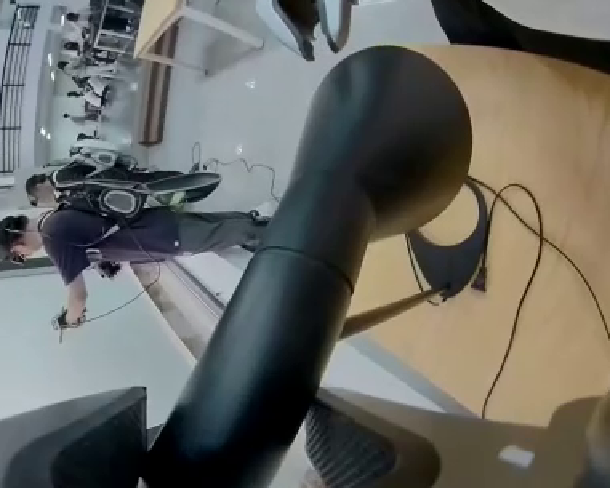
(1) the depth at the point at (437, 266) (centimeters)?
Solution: About 43.8 centimeters.
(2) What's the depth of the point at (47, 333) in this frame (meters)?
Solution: About 0.704 meters.
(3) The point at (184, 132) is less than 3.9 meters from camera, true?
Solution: Yes.
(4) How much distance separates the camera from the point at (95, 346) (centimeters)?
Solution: About 80.5 centimeters.
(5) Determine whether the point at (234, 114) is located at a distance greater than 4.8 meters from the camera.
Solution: No.
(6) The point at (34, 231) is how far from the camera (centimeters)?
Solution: About 62.7 centimeters.
